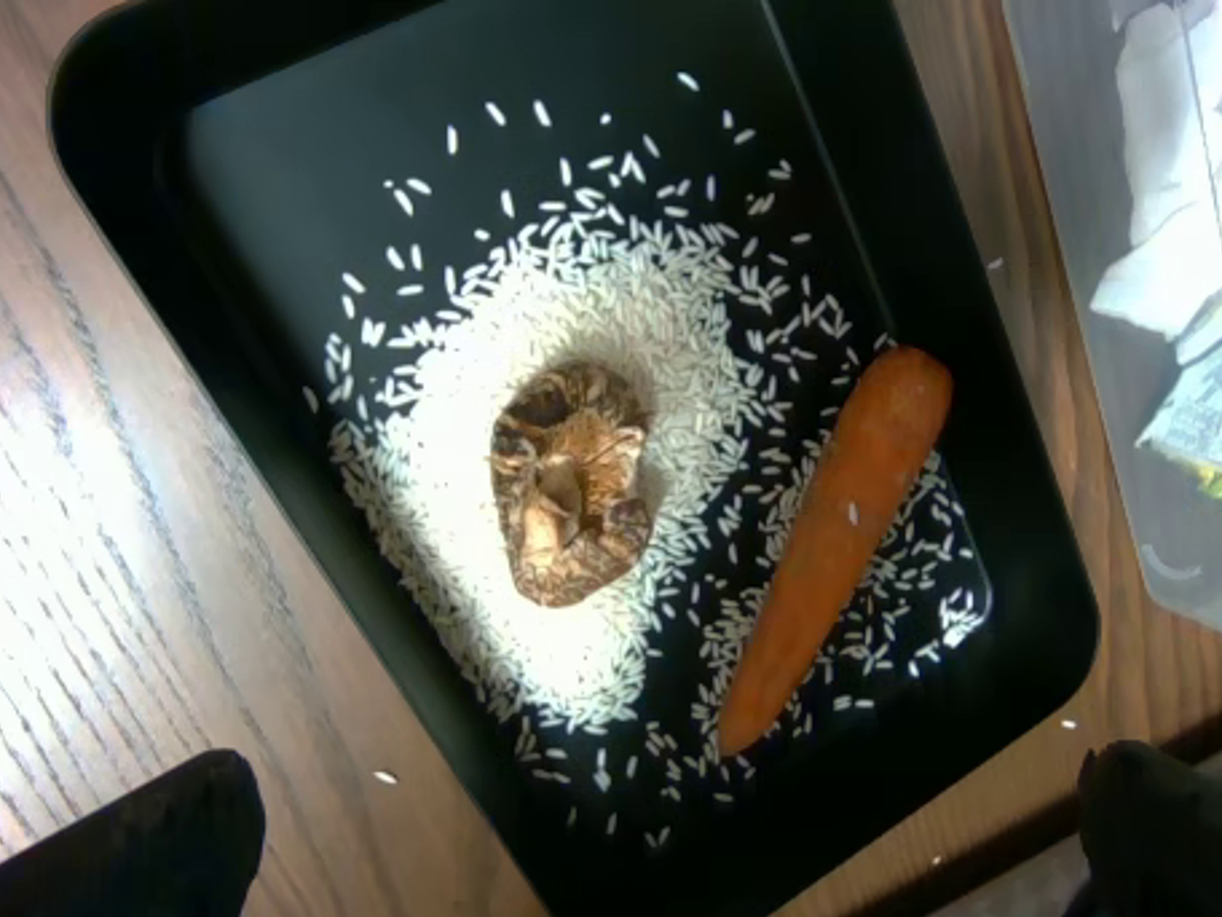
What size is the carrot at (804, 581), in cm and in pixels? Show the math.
Physical size ≈ 13.4 cm
Edge pixels: (718, 745), (926, 354)
Size in pixels = sqrt((926 - 718)^2 + (745 - 354)^2) = 443 px
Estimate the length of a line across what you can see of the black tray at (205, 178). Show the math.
Physical size ≈ 19.6 cm
Edge pixels: (311, 547), (934, 139)
Size in pixels = sqrt((934 - 311)^2 + (547 - 139)^2) = 745 px
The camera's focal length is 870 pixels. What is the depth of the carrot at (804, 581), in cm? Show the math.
Depth = focal length * physical size / size in pixels = 870 * 13.4 / 443 = 26.3 cm
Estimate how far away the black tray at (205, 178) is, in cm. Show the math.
Depth = focal length * physical size / size in pixels = 870 * 19.6 / 745 = 22.9 cm
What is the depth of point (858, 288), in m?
0.269
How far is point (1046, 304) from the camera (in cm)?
29.4
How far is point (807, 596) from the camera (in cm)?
25.9
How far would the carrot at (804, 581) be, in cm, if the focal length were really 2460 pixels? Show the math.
Depth = focal length * physical size / size in pixels = 2460 * 13.4 / 443 = 74.4 cm
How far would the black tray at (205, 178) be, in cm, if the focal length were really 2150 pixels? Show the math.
Depth = focal length * physical size / size in pixels = 2150 * 19.6 / 745 = 56.6 cm
